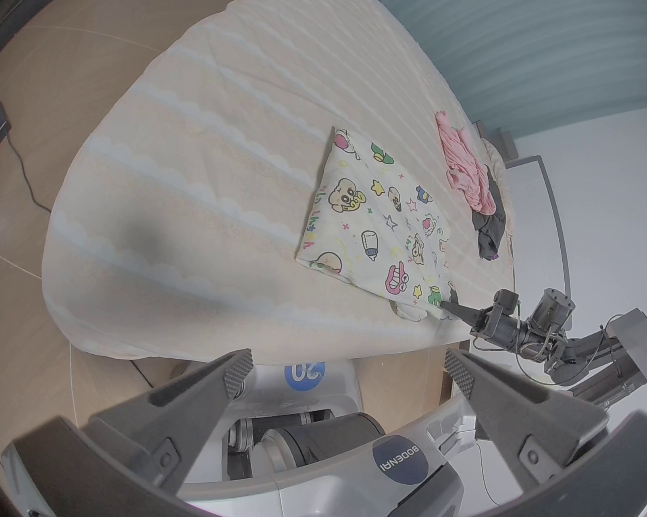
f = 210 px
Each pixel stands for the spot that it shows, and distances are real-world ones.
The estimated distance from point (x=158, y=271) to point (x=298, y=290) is 5 in.
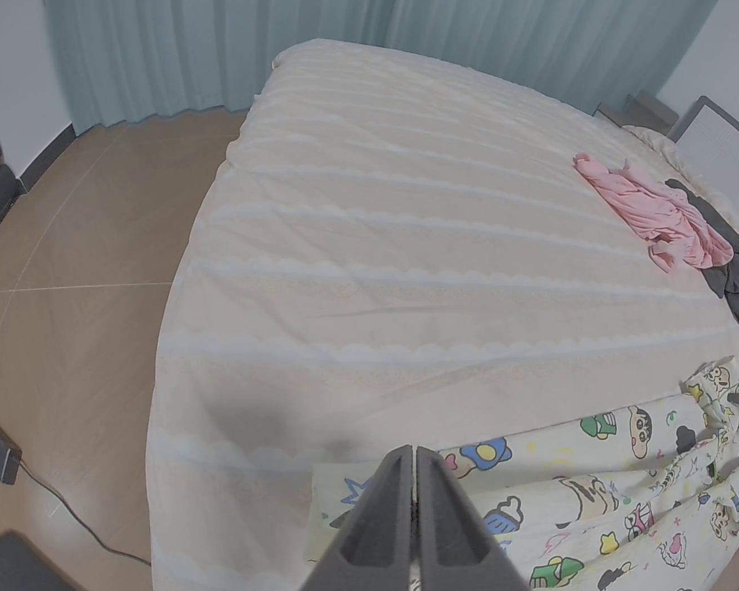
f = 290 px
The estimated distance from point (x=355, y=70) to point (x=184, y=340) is 28 in.
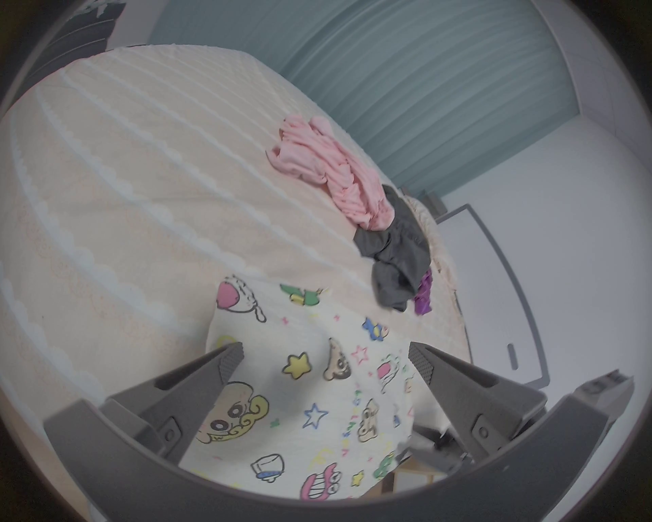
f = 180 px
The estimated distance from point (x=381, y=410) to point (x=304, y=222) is 11 in.
